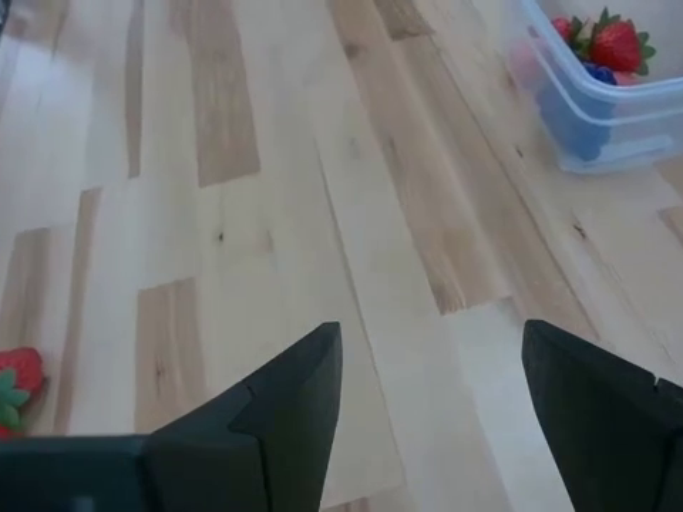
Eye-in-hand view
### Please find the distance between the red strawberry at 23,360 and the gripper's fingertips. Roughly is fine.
Around 253 mm, I'd say.

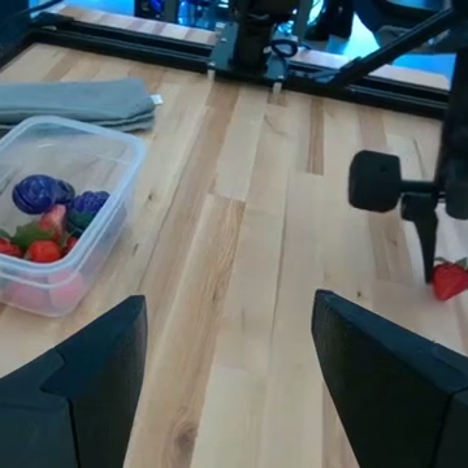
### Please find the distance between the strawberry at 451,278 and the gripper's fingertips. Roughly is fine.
Around 354 mm, I'd say.

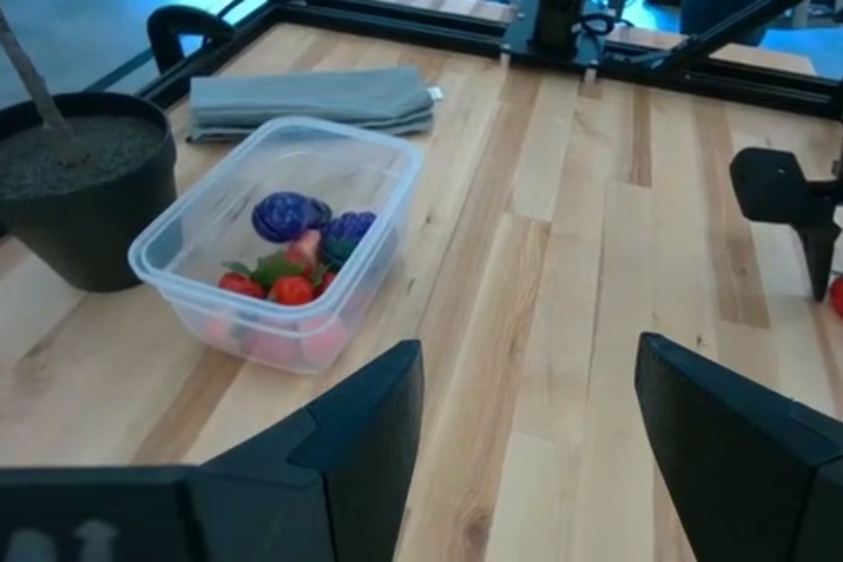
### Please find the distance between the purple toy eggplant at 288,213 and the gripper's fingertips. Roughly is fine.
Around 310 mm, I'd say.

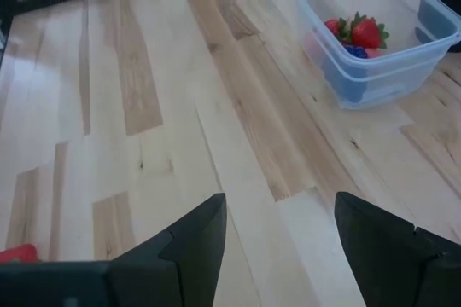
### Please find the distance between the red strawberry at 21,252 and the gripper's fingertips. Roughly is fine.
Around 264 mm, I'd say.

